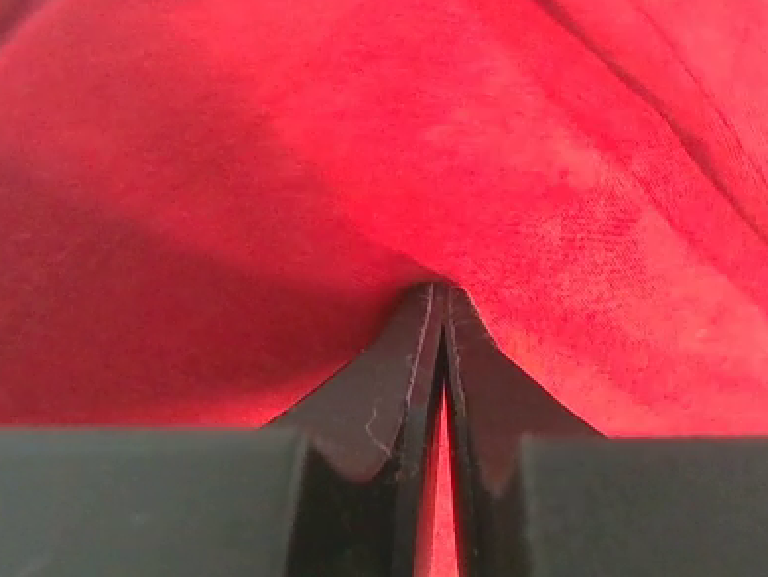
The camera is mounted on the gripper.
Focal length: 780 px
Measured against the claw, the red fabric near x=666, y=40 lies right.
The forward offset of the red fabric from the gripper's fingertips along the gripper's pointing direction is 2.6 centimeters.
